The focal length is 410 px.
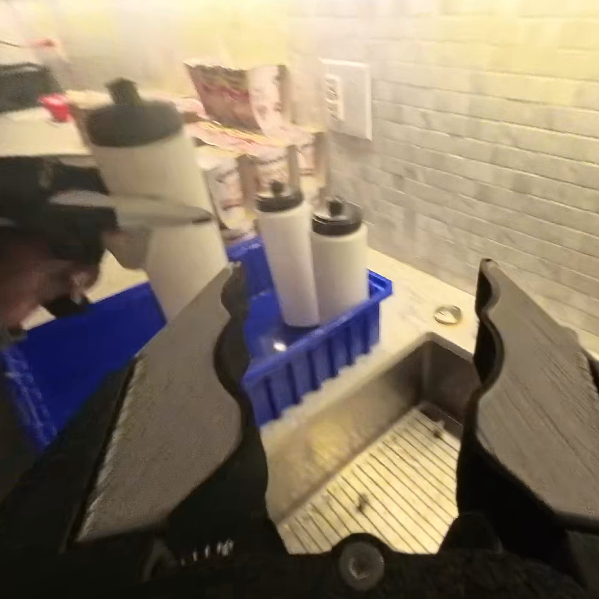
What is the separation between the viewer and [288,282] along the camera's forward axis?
2.001 feet

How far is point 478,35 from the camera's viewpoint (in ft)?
1.572

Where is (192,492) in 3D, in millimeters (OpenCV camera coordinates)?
(-16, 30, 67)

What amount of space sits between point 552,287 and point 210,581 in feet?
2.018

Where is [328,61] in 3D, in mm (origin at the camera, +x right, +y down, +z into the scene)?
(57, -405, 702)

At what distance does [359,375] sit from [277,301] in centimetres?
23.1

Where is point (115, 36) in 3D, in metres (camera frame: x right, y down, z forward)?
(-0.564, -0.841, 1.436)

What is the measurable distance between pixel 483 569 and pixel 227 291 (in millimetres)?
89

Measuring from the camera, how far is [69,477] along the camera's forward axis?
73 millimetres

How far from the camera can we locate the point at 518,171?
0.509 m

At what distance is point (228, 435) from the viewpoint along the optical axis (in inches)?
2.98

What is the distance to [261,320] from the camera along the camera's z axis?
0.692 m

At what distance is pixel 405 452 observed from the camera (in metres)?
0.635

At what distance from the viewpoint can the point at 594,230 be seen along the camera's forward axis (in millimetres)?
457

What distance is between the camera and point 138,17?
4.064ft
